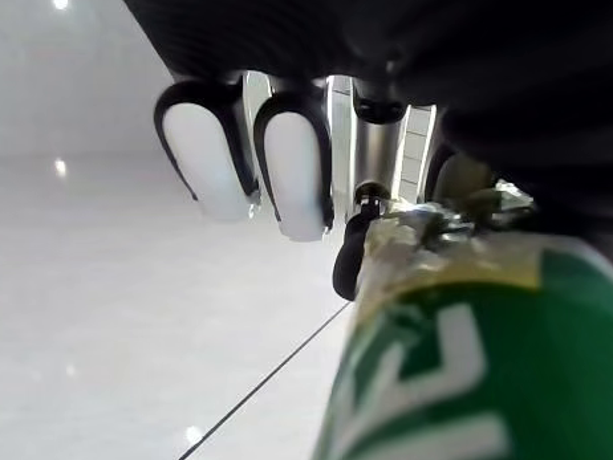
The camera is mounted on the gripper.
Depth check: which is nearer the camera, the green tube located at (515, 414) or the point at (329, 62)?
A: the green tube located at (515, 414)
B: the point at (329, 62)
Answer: A: the green tube located at (515, 414)
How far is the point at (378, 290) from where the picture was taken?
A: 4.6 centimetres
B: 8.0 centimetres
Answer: B: 8.0 centimetres
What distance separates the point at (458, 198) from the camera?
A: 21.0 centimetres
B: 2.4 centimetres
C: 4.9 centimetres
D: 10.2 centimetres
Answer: D: 10.2 centimetres
